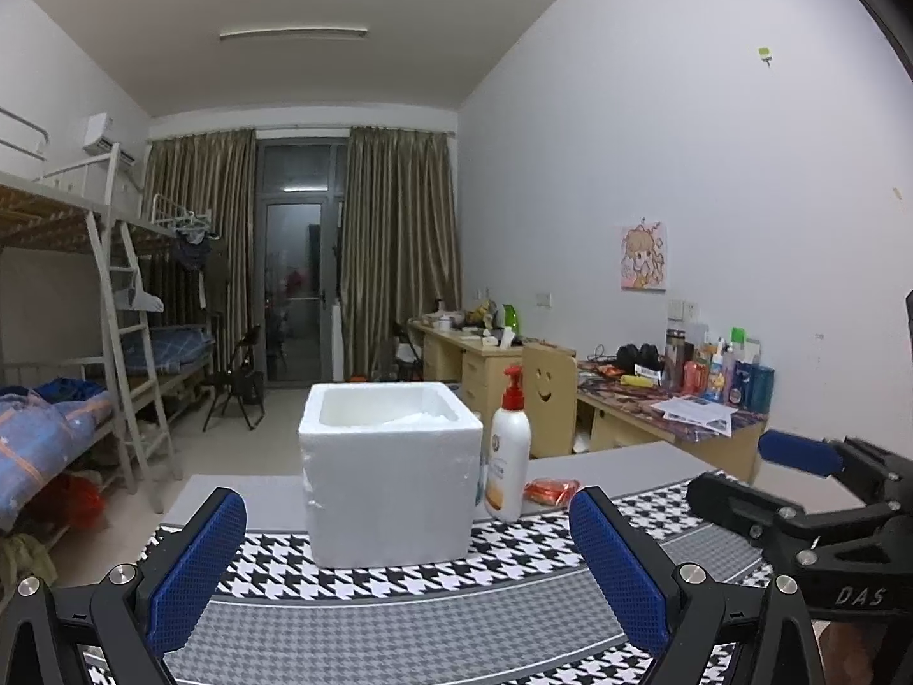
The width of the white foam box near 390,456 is 165 millimetres.
